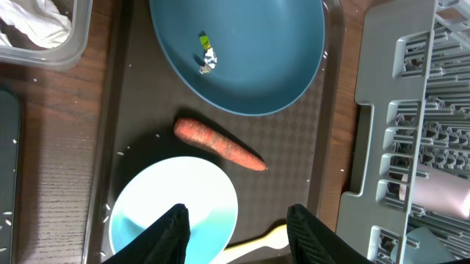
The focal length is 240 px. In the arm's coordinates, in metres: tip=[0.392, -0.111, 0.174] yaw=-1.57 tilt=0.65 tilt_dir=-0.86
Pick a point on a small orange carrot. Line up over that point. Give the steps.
Small orange carrot: at (193, 132)
Going straight down, the gripper lands at: (151, 156)
Offset right in the image ≈ 0.037 m
Offset up in the image ≈ 0.026 m
Image right, in the arm's axes = (cos(yaw), sin(yaw)) = (cos(-1.57), sin(-1.57)) = (0.001, -1.000)
Image up, in the arm's axes = (-sin(yaw), cos(yaw)) = (1.000, 0.001)
Move = offset right × image right + offset up × image up = 0.037 × (0.001, -1.000) + 0.026 × (1.000, 0.001) = (0.026, -0.037) m
Goal = tip + move = (0.392, -0.111) + (0.026, -0.037) = (0.418, -0.148) m
Distance to move = √(0.026² + (-0.037)²) = 0.045 m
Lined up before moving (within 0.02 m)? 0.045 ≥ 0.02, so no
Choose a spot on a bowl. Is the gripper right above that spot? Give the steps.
Bowl: at (183, 180)
Going straight down, the gripper lands at: (151, 156)
Offset right in the image ≈ 0.032 m
Offset up in the image ≈ -0.026 m
Image right, in the arm's axes = (cos(yaw), sin(yaw)) = (cos(-1.57), sin(-1.57)) = (0.001, -1.000)
Image up, in the arm's axes = (-sin(yaw), cos(yaw)) = (1.000, 0.001)
Move = offset right × image right + offset up × image up = 0.032 × (0.001, -1.000) + (-0.026) × (1.000, 0.001) = (-0.026, -0.032) m
Goal = tip + move = (0.392, -0.111) + (-0.026, -0.032) = (0.366, -0.143) m
Distance to move = √((-0.026)² + (-0.032)²) = 0.041 m
Lined up (within 0.02 m)? 0.041 ≥ 0.02, so no
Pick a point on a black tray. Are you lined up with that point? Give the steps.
Black tray: at (149, 97)
Going straight down, the gripper lands at: (151, 156)
Offset right in the image ≈ -0.002 m
Offset up in the image ≈ 0.061 m
Image right, in the arm's axes = (cos(yaw), sin(yaw)) = (cos(-1.57), sin(-1.57)) = (0.001, -1.000)
Image up, in the arm's axes = (-sin(yaw), cos(yaw)) = (1.000, 0.001)
Move = offset right × image right + offset up × image up = -0.002 × (0.001, -1.000) + 0.061 × (1.000, 0.001) = (0.061, 0.002) m
Goal = tip + move = (0.392, -0.111) + (0.061, 0.002) = (0.453, -0.109) m
Distance to move = √(0.061² + 0.002²) = 0.061 m
Lined up (within 0.02 m)? 0.061 ≥ 0.02, so no
